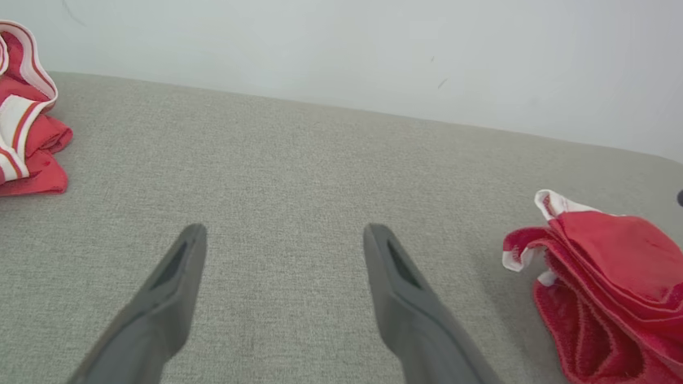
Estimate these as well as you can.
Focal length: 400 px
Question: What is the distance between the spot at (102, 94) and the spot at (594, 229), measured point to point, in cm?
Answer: Around 42.0 centimetres, point to point.

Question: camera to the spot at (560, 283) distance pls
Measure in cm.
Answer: The spot at (560, 283) sits about 28.4 centimetres away.

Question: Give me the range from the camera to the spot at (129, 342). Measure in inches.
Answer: That's 2.6 inches.

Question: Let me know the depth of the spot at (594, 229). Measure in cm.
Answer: Roughly 26.6 centimetres.

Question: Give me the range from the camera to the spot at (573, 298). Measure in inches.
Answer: 10.7 inches, roughly.

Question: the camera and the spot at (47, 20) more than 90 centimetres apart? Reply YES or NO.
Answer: NO

